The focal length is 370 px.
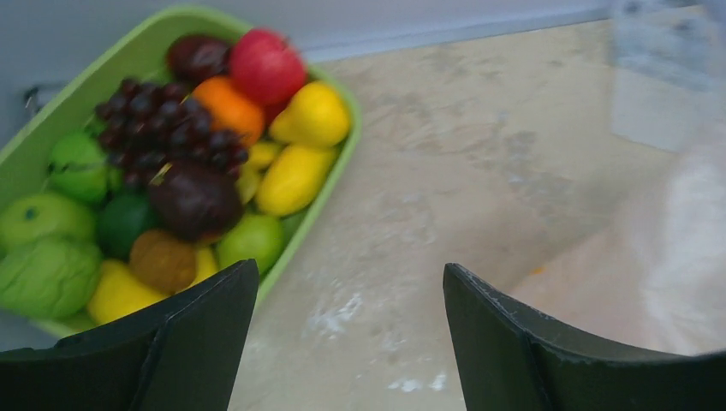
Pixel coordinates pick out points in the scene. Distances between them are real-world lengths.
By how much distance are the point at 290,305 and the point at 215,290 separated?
1.113ft

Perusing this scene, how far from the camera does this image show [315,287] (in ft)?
1.44

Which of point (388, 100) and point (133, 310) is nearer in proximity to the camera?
point (133, 310)

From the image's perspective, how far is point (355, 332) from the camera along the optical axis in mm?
434

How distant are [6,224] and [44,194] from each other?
0.127 feet

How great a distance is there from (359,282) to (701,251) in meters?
0.32

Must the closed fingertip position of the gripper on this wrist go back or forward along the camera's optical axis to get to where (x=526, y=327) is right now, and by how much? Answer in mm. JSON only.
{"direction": "back", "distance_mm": 66}

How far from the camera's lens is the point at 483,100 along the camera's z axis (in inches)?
22.28

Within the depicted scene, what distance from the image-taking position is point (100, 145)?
34.9cm

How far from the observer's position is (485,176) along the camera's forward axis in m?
0.53

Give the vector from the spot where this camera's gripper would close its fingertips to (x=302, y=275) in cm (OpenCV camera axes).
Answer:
(-7.1, 5.6, 29.3)

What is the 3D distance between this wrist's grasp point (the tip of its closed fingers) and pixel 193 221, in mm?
236

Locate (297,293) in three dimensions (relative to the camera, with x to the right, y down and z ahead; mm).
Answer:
(-84, 100, 435)

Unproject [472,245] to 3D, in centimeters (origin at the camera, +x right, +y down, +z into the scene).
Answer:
(13.9, 4.9, 49.4)

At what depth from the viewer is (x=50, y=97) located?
0.46m

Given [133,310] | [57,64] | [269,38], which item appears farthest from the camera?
[57,64]

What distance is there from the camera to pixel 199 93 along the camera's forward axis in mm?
394

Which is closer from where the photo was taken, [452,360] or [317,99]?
[317,99]

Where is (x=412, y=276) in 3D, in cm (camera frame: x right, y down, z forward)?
(5.5, 8.5, 46.7)

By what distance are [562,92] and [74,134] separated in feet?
2.19

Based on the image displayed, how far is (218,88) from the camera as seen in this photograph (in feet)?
1.28

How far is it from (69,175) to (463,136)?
474mm

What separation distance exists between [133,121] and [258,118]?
123 millimetres

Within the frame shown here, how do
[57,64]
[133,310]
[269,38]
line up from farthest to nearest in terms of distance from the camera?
1. [57,64]
2. [269,38]
3. [133,310]

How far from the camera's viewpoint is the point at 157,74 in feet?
1.45

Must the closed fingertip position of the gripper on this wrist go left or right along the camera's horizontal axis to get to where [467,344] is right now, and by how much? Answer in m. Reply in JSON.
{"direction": "right", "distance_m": 0.038}

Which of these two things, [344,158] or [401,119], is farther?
[401,119]
